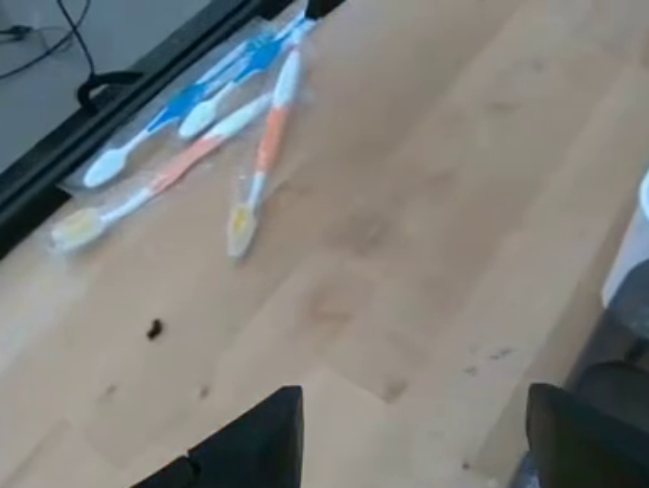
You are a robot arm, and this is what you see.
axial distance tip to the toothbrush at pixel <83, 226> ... 238 mm
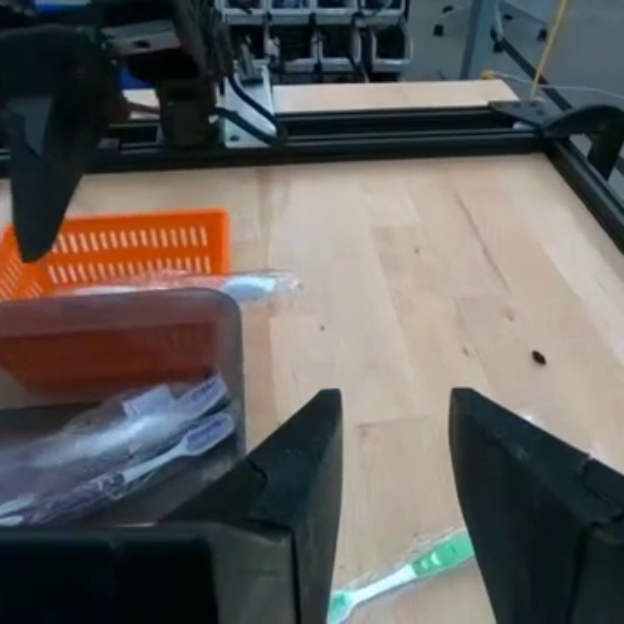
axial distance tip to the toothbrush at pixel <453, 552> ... 124 mm
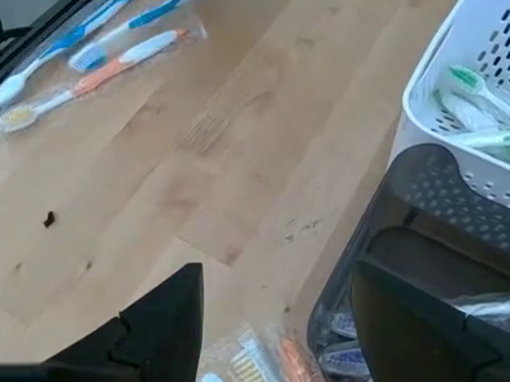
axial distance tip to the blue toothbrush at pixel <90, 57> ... 299 mm
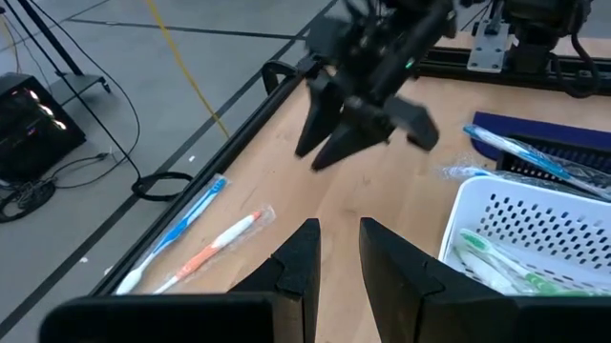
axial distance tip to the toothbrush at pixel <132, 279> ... 180 mm
